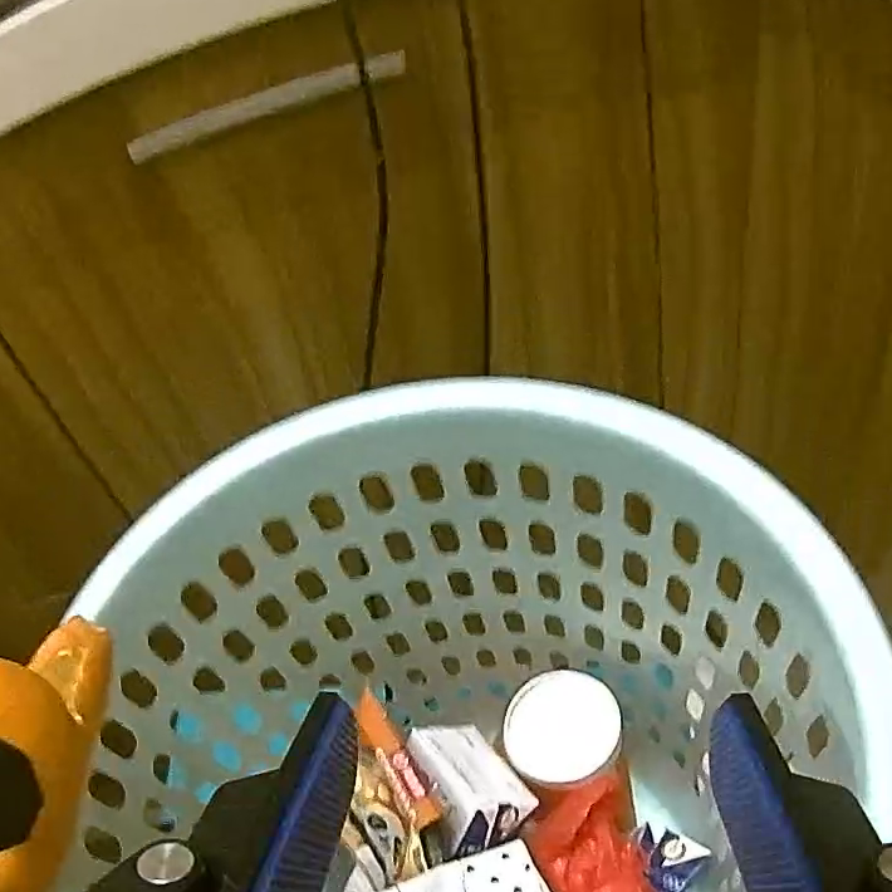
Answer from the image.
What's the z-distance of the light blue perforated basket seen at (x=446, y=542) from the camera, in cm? 32.0
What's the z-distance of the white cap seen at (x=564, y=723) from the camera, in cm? 31.6
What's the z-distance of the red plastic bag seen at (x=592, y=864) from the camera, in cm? 31.4
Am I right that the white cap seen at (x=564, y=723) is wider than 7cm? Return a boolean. false
